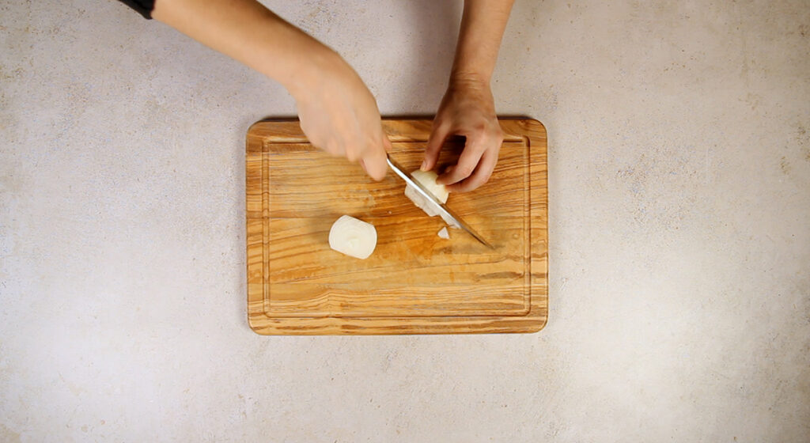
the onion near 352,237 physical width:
6 centimeters
